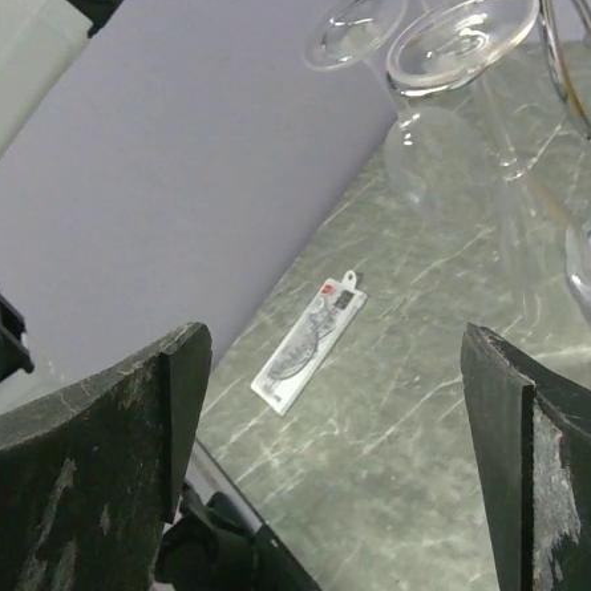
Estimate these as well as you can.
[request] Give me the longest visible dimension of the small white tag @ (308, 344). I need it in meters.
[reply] 0.191 m
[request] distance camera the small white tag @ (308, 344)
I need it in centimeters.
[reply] 71.6 cm
